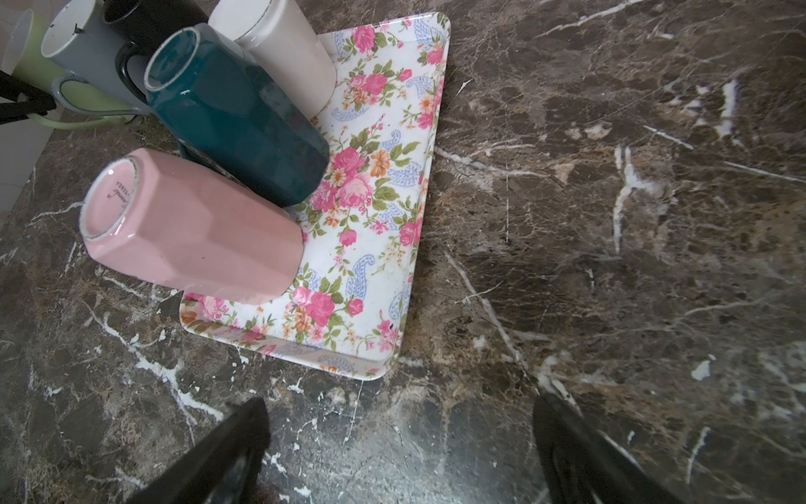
If the camera image were accidentally flipped horizontally twice, which side of the gripper would the pink mug at x=172, y=224 be on, left or right?
Options: left | right
Answer: left
With x increasing to the right across the image, is the x-coordinate of the white mug at x=270, y=28 greater than that of the black mug at x=147, y=22?
Options: no | yes
Answer: yes
Suppose the image is mirrored across its vertical midline. Is the black mug at x=147, y=22 then left or right of centre?
Options: left | right
Answer: right
